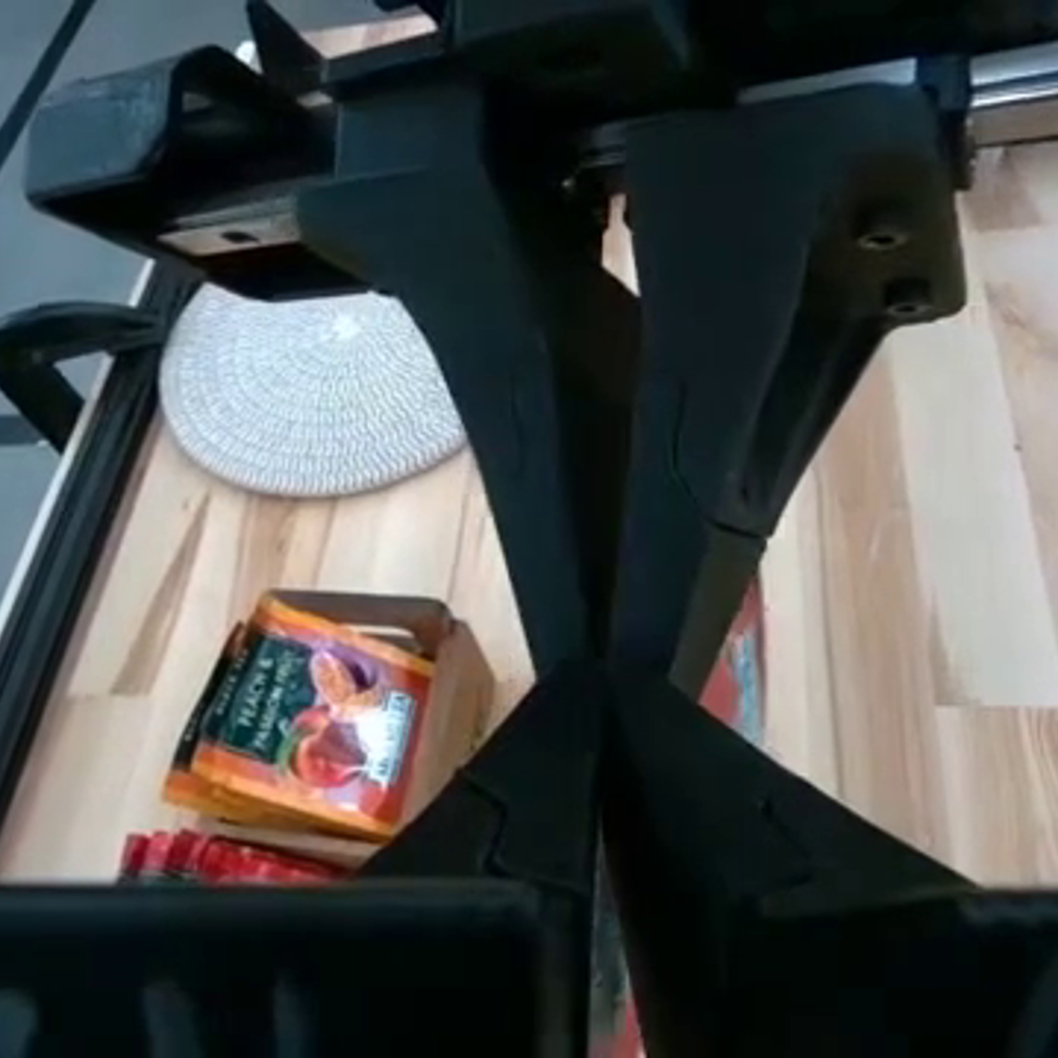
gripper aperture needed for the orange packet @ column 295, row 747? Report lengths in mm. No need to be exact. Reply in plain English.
The breadth of the orange packet @ column 295, row 747 is about 71 mm.
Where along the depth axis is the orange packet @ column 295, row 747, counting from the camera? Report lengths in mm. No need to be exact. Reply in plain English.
The depth of the orange packet @ column 295, row 747 is 310 mm.
